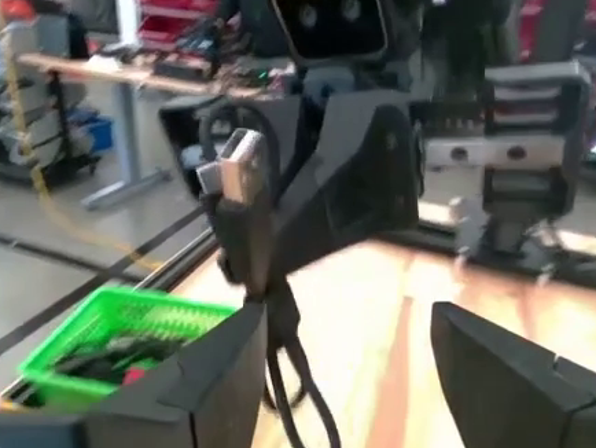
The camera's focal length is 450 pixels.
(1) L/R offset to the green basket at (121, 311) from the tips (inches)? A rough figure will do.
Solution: 7 to the left
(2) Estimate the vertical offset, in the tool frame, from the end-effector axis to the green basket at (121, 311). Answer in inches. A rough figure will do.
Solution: 5 down
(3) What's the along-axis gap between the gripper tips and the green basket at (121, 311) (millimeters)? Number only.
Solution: 258
